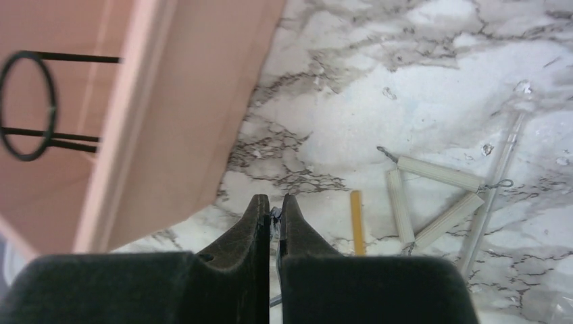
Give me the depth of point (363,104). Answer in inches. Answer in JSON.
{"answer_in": 9.3}
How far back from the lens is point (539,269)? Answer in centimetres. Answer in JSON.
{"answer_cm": 19.3}
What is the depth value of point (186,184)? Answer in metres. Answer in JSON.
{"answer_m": 0.233}
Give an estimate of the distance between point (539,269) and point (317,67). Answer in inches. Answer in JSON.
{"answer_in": 8.6}
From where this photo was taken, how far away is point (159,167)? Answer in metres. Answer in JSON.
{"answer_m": 0.191}
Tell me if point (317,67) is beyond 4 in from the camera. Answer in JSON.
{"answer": true}
